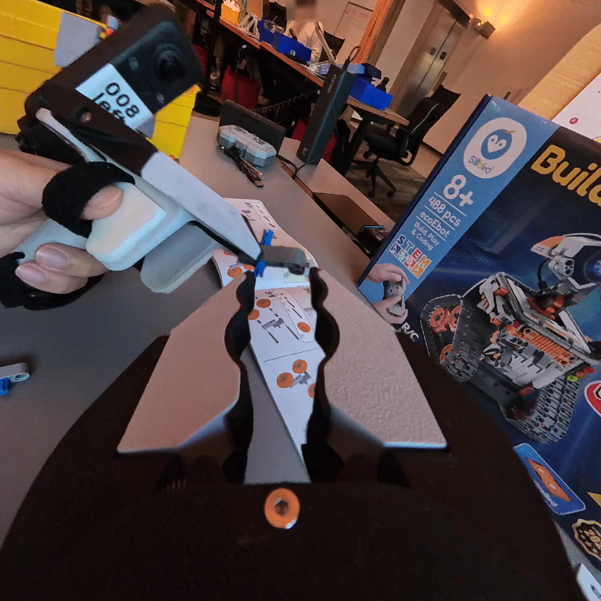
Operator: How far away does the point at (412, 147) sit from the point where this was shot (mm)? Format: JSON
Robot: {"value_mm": 2869}
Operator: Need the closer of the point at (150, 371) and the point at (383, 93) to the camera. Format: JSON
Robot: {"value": "point at (150, 371)"}
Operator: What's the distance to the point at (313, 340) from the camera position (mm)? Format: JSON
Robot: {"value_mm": 289}
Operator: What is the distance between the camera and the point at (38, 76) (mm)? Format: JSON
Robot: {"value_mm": 304}
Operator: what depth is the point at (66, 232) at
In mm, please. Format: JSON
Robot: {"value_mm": 159}
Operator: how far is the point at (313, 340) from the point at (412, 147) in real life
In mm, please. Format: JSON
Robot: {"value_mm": 3148}
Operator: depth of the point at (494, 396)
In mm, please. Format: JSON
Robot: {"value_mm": 280}
